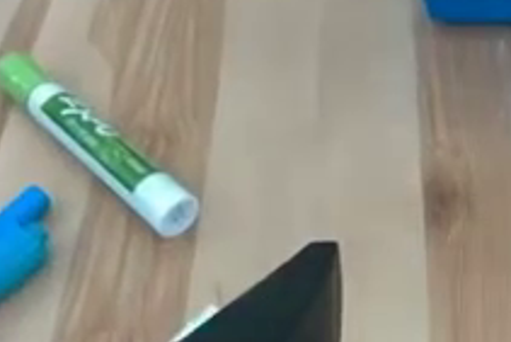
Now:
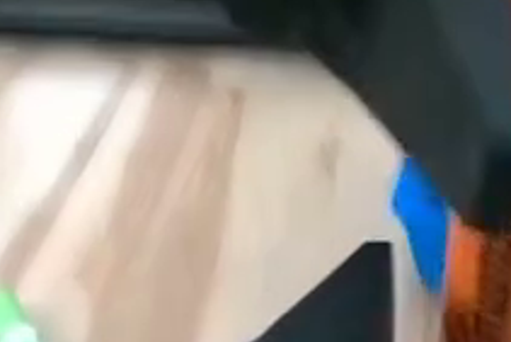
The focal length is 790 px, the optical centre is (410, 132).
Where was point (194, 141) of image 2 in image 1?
out of view
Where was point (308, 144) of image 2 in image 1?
out of view
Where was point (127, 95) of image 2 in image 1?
out of view
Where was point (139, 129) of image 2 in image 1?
out of view
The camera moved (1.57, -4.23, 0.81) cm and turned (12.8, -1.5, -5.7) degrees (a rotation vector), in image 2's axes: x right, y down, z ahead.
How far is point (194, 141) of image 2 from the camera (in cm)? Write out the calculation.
In image 1: out of view, so can't triangulate
Depth by eye ≈ 44.0 cm
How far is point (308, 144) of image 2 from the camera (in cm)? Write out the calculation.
In image 1: out of view, so can't triangulate
Depth by eye ≈ 44.2 cm
